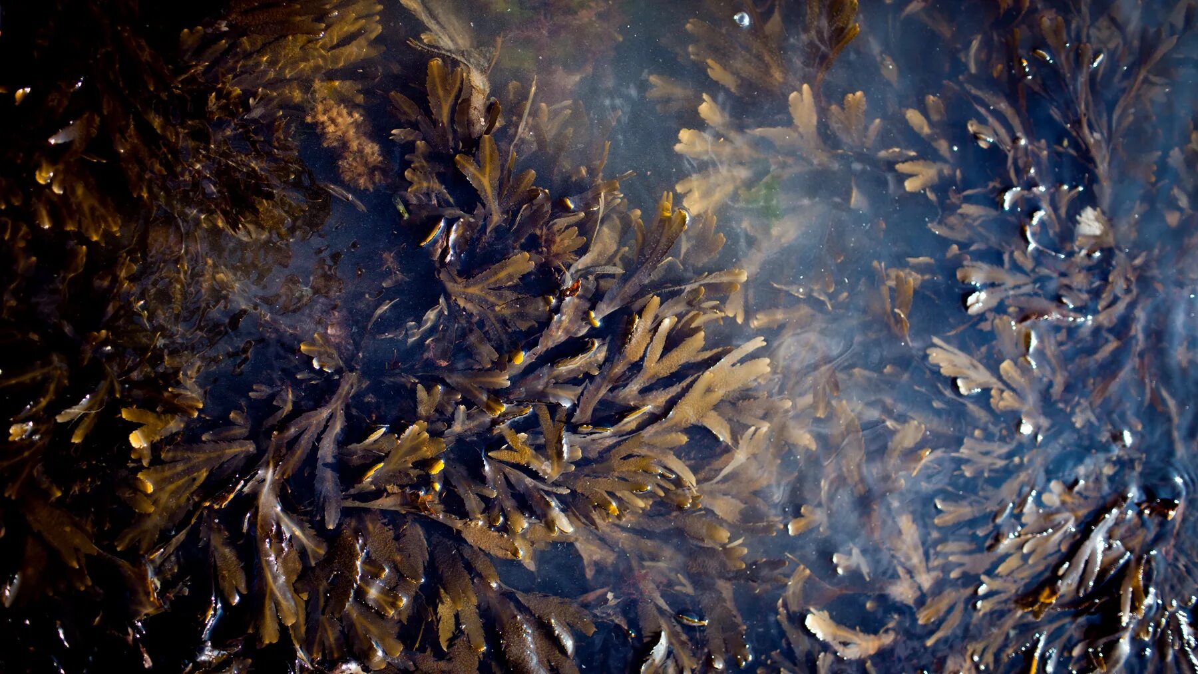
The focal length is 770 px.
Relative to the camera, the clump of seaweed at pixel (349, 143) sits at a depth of 23.2 inches.
